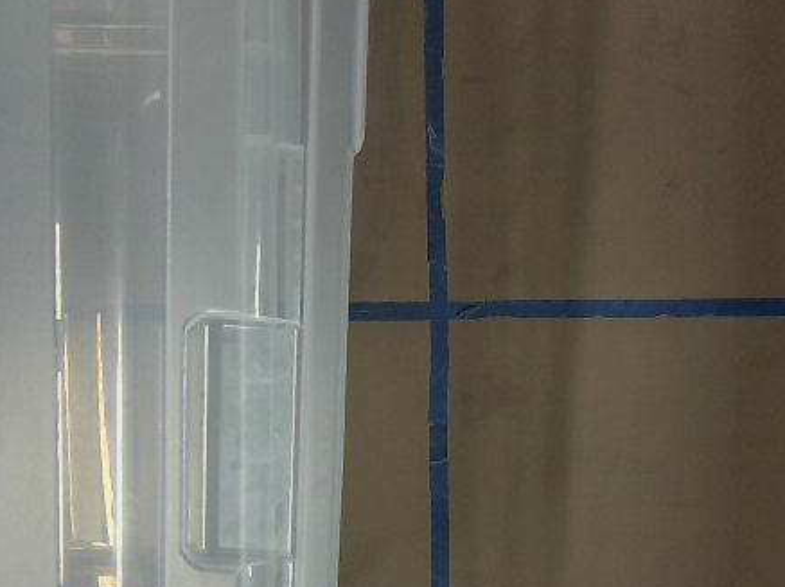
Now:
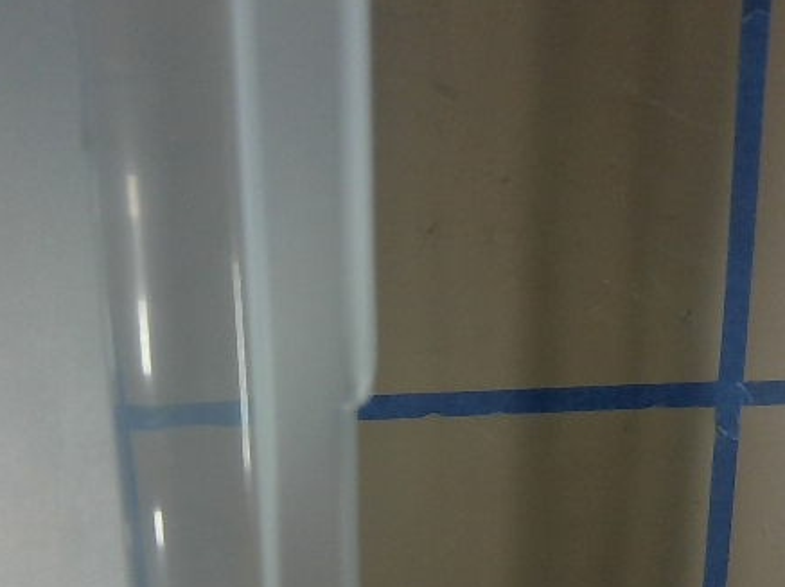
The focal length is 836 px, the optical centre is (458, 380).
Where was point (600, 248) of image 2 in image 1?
[783, 200]
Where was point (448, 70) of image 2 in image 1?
[686, 80]
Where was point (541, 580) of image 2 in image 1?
[733, 447]
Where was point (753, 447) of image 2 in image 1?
out of view
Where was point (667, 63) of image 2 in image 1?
out of view
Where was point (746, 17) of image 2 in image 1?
out of view
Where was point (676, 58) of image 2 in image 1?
out of view
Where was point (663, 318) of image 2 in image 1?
out of view
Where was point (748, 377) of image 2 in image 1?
out of view
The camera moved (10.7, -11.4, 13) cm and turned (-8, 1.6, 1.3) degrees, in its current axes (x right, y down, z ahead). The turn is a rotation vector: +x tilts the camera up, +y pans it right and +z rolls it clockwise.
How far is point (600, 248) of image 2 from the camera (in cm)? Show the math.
In image 1: (783, 200)
Lens distortion: small
With the camera's turn undone = (783, 200) rotated by (8, -1.6, -1.3) degrees = (764, 68)
Disparity in y = 68 - 248 = -180 px
Pixels from centre = 68 - 380 = -312 px
Depth = (focal length * move down - pixels from centre * move ahead) / disparity = (836 * (-11.4) - (-312) * 13) / (-180) = (-9530.4 - (-4056)) / (-180) = -5474.4 / (-180) = 30.4 cm
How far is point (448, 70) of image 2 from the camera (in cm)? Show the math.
In image 1: (686, 80)
Lens distortion: small
With the camera's turn undone = (686, 80) rotated by (8, -1.6, -1.3) degrees = (666, -62)
Disparity in x = 666 - 448 = 218 px
Pixels from centre = 666 - 458 = 208 px
Depth = (focal length * move right - pixels from centre * move ahead) / disparity = (836 * 10.7 - 208 * 13) / 218 = (8945.2 - 2704) / 218 = 6241.2 / 218 = 28.6 cm
